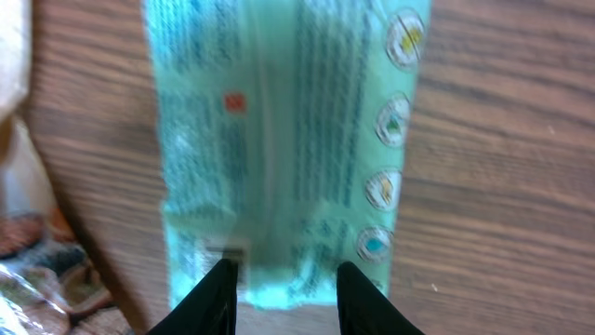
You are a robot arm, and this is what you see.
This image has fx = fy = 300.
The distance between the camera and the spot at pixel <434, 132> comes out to 4.2 inches.
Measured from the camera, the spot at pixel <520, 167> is 4.3 inches away.
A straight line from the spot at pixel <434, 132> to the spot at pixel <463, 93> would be 0.6 inches long.
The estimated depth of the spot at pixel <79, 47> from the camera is 4.1 inches.
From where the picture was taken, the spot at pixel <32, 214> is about 4.0 inches away.
